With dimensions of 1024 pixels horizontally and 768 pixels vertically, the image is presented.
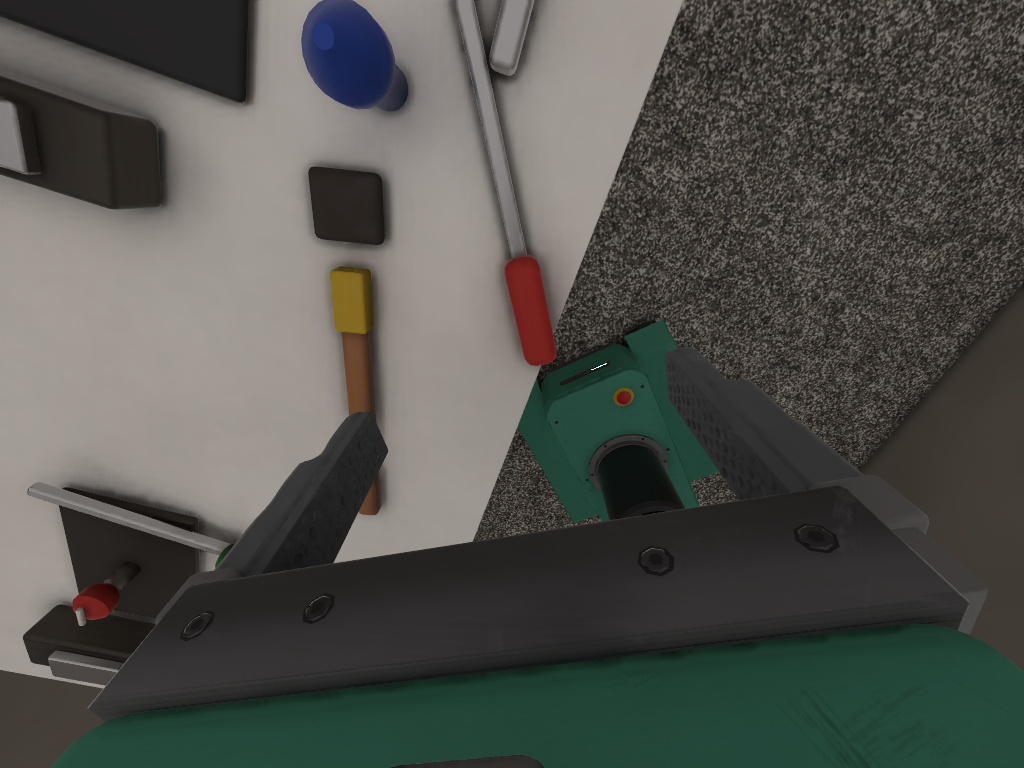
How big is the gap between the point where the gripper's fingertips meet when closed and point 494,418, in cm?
23.6

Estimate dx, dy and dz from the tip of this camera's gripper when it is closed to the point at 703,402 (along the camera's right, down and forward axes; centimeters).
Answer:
(5.1, -0.3, -4.1)

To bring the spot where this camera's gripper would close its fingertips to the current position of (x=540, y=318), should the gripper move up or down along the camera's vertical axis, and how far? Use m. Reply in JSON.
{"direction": "up", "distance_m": 0.059}

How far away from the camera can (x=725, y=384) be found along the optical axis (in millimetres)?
112

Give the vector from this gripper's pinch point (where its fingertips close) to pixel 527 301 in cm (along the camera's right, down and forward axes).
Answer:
(1.0, -7.1, 15.5)

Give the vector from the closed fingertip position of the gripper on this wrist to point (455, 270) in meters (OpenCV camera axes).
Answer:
(-0.048, -0.100, 0.173)

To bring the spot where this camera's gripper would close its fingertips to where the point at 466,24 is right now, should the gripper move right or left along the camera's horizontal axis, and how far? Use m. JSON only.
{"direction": "left", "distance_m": 0.030}

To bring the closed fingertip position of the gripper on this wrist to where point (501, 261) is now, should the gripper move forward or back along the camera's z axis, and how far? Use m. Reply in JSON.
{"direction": "forward", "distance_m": 0.170}

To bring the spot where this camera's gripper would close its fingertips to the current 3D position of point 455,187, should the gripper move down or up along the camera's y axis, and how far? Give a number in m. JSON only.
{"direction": "up", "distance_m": 0.155}

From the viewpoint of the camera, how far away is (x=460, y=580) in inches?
2.34

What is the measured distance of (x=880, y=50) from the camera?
839 millimetres

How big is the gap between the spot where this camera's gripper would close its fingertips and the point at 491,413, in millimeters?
233

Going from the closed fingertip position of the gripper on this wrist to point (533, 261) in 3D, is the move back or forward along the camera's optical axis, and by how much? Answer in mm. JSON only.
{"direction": "forward", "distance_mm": 146}

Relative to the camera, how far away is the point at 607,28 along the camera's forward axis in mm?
258

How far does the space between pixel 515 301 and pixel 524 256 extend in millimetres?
34

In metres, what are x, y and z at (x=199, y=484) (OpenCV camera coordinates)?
(-0.335, 0.108, 0.428)

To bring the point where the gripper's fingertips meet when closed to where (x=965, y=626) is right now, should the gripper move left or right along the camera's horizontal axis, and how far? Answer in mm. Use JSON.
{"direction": "right", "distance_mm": 63}

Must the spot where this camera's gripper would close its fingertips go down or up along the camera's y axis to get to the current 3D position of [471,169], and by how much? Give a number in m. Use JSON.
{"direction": "up", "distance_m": 0.165}

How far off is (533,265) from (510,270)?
1.8 centimetres

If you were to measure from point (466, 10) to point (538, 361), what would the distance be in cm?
23.3
